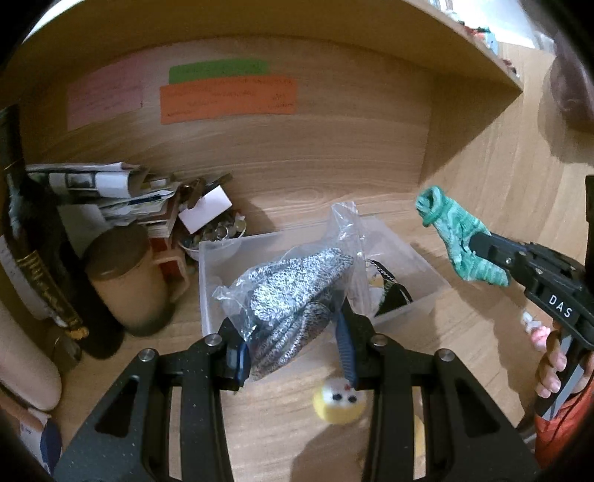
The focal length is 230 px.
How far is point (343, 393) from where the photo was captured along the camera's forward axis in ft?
0.500

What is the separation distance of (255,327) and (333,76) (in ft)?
1.222

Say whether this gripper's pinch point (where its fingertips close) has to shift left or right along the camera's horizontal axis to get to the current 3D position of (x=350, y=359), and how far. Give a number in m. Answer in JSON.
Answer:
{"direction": "right", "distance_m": 0.020}

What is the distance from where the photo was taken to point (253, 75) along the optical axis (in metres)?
0.261

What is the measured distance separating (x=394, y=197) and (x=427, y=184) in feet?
0.283

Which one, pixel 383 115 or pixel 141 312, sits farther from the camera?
pixel 383 115

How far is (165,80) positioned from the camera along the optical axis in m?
0.220

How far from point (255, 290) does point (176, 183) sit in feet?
0.834

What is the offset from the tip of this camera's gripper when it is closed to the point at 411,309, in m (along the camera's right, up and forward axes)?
(0.110, -0.032, 0.060)

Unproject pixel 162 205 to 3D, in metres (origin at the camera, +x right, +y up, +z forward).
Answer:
(-0.157, 0.040, 0.232)

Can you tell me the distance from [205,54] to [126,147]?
0.584 ft

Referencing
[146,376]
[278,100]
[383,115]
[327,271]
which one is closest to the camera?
[146,376]

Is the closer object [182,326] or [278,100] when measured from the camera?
[182,326]

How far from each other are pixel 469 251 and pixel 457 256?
0.036ft

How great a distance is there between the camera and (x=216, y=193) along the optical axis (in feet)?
0.920

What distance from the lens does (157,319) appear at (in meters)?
0.216

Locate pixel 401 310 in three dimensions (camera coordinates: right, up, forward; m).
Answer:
(0.095, -0.064, 0.184)

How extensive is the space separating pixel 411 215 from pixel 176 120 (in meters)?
0.515

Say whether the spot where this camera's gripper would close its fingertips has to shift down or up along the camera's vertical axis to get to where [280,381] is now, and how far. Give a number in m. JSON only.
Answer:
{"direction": "down", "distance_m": 0.104}

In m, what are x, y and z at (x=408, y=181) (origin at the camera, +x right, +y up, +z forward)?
(0.255, 0.133, 0.460)

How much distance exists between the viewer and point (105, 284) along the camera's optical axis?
15.6 cm

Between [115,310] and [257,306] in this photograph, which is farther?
[115,310]

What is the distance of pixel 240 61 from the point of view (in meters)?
0.243

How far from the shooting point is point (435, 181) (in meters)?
0.421

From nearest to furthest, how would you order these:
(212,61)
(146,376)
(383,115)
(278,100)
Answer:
(146,376), (212,61), (278,100), (383,115)

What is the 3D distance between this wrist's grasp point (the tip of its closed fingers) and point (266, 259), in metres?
0.166

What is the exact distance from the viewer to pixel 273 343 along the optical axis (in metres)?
0.078
